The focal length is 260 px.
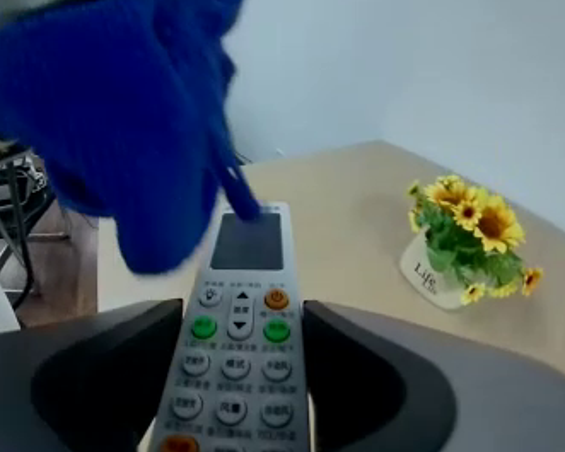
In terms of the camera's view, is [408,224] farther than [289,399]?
Yes

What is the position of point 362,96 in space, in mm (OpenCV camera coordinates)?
(327, -496, 915)

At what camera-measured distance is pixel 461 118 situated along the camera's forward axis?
0.646 metres

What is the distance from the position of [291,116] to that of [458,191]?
1178 mm

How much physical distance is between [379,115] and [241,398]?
99.8 cm

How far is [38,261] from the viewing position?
111.7 centimetres

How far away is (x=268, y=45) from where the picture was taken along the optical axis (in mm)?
1296

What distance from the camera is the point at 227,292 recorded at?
0.370ft

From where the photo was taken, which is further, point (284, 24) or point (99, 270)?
point (284, 24)

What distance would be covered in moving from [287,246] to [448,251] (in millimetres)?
284

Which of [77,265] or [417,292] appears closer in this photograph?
[417,292]

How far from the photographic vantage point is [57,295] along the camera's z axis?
38.83 inches

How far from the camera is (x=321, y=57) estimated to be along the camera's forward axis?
101.0 cm

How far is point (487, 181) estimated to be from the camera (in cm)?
64.8

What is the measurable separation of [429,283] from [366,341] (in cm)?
32.9

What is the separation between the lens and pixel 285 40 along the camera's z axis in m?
1.162

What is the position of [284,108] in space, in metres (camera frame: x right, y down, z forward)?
(0.020, -0.665, 1.360)

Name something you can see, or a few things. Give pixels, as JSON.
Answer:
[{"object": "grey remote control", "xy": [224, 442]}, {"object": "blue cloth", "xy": [130, 74]}]
